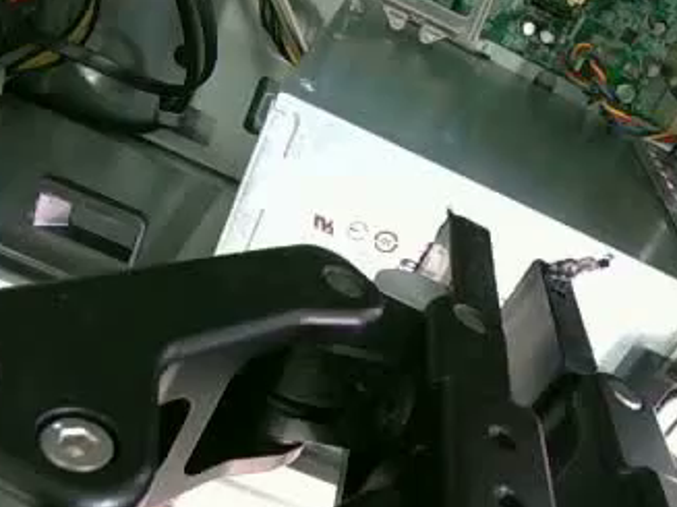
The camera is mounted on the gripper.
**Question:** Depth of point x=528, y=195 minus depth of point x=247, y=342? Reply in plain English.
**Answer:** In this image, point x=528, y=195 is behind point x=247, y=342 by roughly 122 millimetres.

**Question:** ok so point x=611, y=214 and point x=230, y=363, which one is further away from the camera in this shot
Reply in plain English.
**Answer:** Between point x=611, y=214 and point x=230, y=363, the one lying at greater depth is point x=611, y=214.

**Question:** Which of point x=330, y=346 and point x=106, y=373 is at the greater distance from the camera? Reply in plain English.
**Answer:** As for point x=330, y=346 and point x=106, y=373, the farther away is point x=330, y=346.

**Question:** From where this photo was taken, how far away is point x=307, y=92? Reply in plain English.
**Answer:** From the lens, point x=307, y=92 is about 217 millimetres away.

